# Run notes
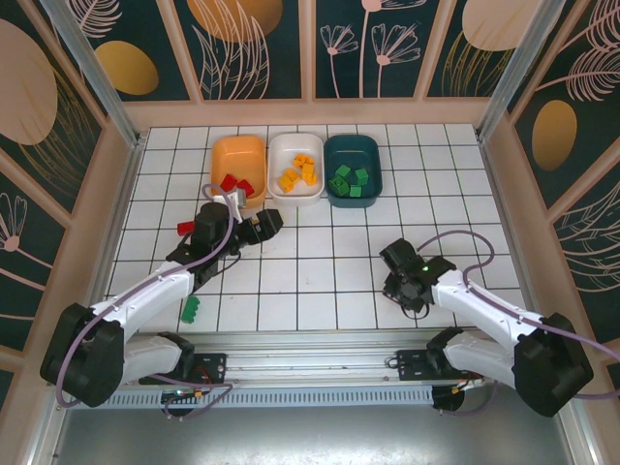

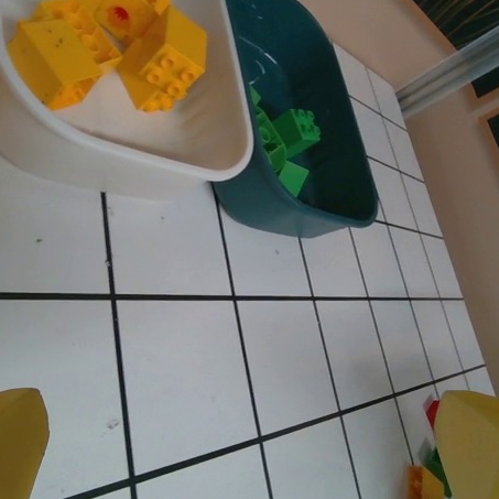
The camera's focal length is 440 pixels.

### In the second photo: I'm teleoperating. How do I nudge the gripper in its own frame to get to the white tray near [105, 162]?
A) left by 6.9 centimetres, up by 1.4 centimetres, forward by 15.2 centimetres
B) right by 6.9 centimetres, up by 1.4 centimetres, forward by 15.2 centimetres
A

